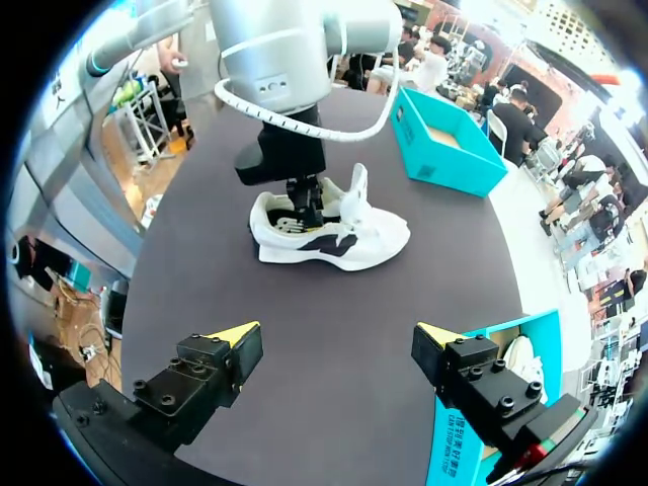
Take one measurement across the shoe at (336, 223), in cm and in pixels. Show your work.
Real size ≈ 22.9 cm
Opposite edges: (259, 247), (382, 210)
Size in the image = sqrt((382 - 259)^2 + (247 - 210)^2) = 128 px
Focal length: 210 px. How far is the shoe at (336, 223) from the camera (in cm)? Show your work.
Depth = focal length * real size / size in the image = 210 * 22.9 / 128 = 37.6 cm
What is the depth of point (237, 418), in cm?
23.9
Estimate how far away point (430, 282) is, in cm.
40.7
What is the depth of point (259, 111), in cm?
12.1
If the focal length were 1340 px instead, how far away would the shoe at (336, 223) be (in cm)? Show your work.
Depth = focal length * real size / size in the image = 1340 * 22.9 / 128 = 239.7 cm
